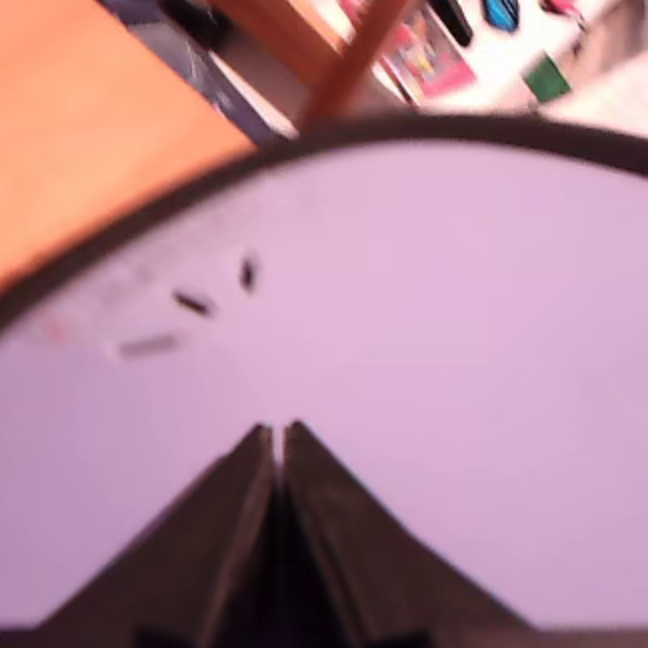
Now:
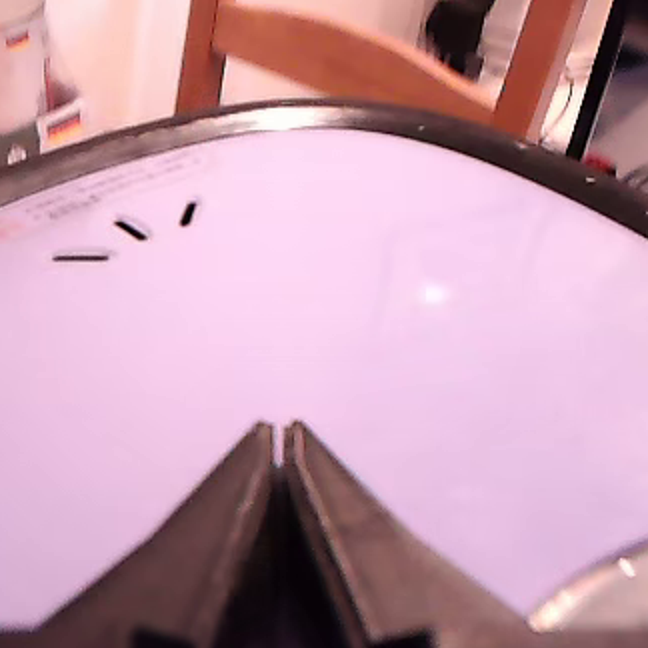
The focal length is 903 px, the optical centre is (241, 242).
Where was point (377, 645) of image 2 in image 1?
on the gripper
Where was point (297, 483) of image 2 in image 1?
on the gripper
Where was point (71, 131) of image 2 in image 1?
out of view
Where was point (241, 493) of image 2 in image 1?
on the gripper
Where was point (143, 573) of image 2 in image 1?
on the gripper
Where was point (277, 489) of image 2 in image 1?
on the gripper
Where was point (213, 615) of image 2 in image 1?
on the gripper
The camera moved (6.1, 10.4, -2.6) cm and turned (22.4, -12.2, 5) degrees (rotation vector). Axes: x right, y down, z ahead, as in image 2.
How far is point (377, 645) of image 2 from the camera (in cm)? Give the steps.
Same point in image 1: it moves with the camera, so can't triangulate
Depth ~ 7.2 cm
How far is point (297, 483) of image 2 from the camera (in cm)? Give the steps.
Same point in image 1: it moves with the camera, so can't triangulate
Depth ~ 11.1 cm
